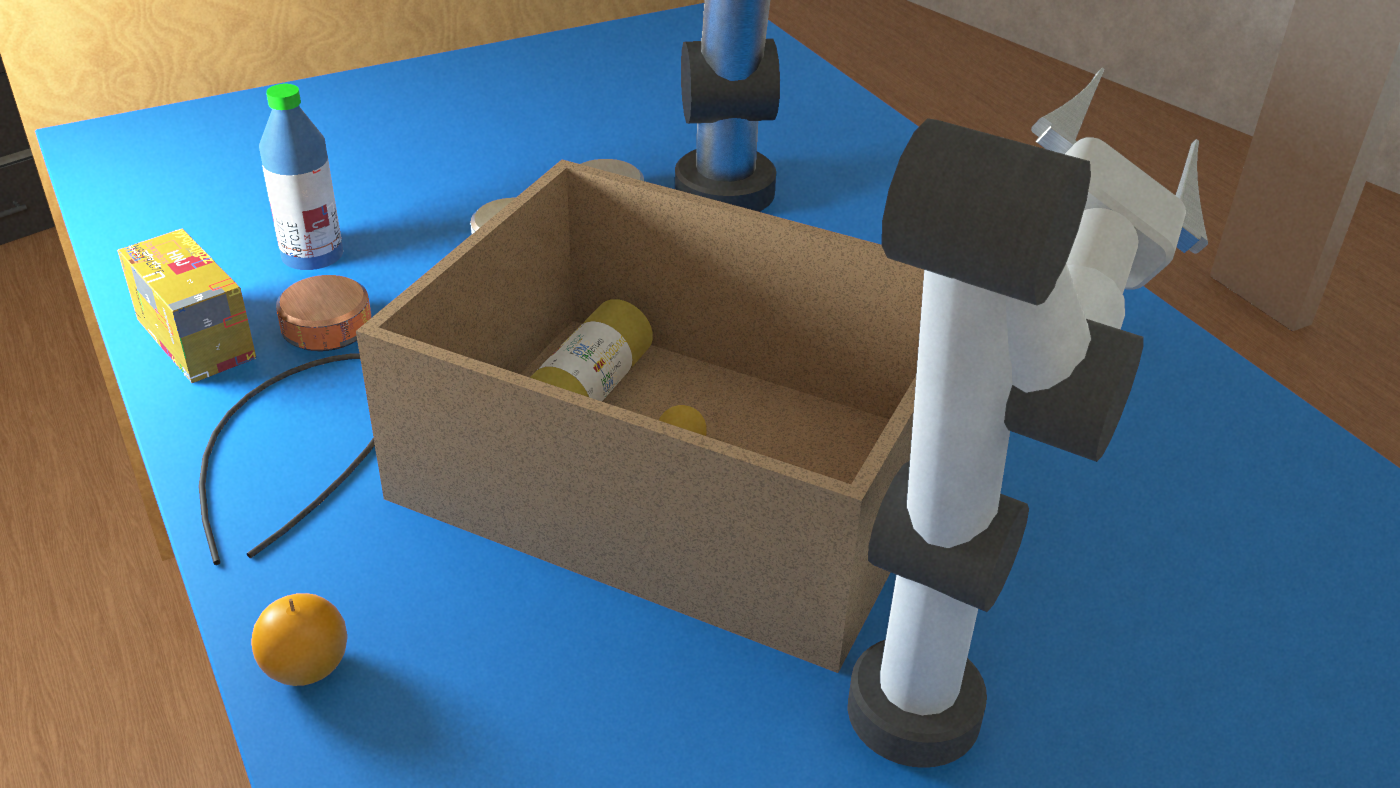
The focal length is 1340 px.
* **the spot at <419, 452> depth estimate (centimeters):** 104.1
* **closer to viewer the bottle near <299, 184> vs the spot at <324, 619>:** spot at <324, 619>
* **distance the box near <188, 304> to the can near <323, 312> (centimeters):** 12.2
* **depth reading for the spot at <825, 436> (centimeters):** 117.0
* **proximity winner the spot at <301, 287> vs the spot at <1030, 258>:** spot at <1030, 258>
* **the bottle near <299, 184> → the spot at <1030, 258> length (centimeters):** 89.6
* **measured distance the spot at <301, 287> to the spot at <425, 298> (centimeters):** 28.4
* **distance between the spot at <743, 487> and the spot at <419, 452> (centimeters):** 28.4
